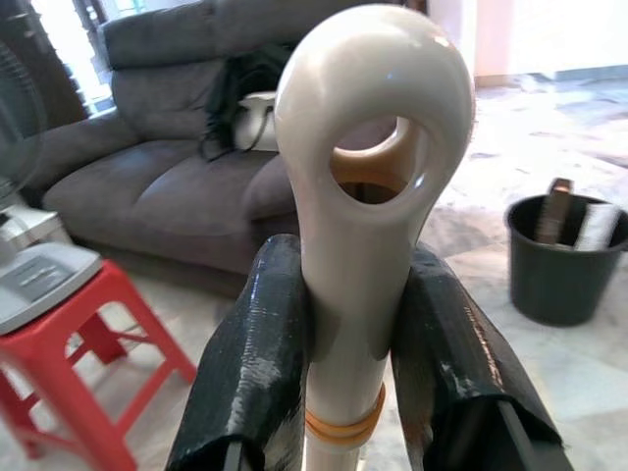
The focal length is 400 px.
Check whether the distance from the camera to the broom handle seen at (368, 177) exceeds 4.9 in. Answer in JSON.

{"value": false}

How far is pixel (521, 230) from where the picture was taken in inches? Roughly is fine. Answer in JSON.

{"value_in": 41}

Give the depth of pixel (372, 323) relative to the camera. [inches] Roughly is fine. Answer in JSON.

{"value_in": 3}

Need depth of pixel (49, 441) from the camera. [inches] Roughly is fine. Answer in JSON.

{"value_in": 35}

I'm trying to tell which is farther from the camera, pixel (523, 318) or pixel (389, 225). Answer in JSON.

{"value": "pixel (523, 318)"}

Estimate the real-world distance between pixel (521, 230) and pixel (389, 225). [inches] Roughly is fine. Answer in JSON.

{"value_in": 44}

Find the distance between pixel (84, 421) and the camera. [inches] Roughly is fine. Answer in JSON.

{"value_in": 31}

